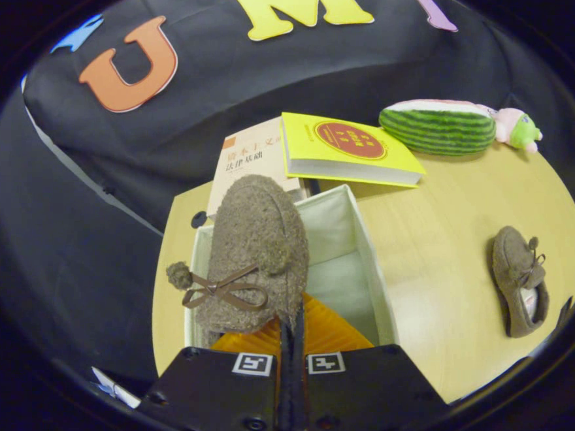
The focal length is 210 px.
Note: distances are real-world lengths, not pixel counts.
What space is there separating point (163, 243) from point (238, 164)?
34.3cm

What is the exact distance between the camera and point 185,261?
0.439 meters

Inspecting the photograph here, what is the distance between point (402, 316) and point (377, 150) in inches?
12.77

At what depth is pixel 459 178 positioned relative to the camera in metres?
0.338

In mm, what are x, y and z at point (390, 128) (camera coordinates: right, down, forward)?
(227, -217, 386)

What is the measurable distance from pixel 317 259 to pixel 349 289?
7.6 cm

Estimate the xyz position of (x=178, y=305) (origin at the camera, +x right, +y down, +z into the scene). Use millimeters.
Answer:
(-232, 221, 366)

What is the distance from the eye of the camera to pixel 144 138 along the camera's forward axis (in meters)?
0.489

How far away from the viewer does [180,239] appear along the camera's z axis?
19.43 inches

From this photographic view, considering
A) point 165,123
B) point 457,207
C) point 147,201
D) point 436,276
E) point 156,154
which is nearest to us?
point 436,276

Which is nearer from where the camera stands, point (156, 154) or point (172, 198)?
point (156, 154)

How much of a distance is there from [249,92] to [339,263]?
0.506m

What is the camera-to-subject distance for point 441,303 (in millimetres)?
221

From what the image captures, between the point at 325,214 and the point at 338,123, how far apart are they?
0.278 meters

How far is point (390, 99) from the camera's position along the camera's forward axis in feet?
1.618

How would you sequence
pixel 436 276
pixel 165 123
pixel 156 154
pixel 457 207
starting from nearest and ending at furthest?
pixel 436 276, pixel 457 207, pixel 165 123, pixel 156 154

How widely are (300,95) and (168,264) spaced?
0.609m

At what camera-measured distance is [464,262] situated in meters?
0.242

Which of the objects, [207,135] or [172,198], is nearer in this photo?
[207,135]

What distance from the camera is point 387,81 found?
1.448 feet

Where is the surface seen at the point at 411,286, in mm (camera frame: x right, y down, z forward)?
(186, 124, 260)

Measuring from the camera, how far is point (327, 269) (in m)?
0.323
